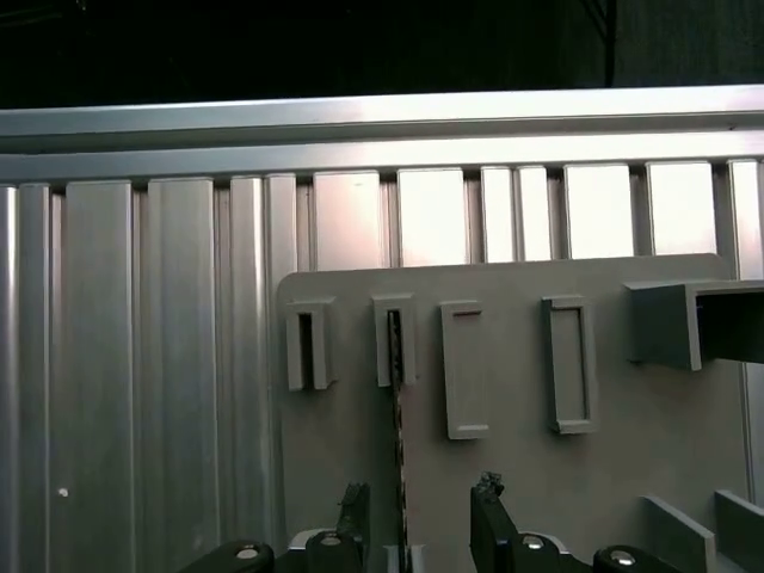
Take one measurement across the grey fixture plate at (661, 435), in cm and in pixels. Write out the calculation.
Real size ≈ 21.0 cm
Opposite edges: (282, 427), (742, 405)
Apparent size = √((742 - 282)² + (427 - 405)²) = 461 px
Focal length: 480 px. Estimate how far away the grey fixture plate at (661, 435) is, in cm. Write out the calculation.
Distance from the camera = focal length · real size / apparent size = 480 · 21.0 / 461 = 21.9 cm
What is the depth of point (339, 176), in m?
0.223
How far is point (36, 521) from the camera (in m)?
0.217
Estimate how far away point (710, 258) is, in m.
0.217
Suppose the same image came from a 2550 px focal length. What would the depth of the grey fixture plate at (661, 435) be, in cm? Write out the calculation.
Distance from the camera = focal length · real size / apparent size = 2550 · 21.0 / 461 = 116.2 cm
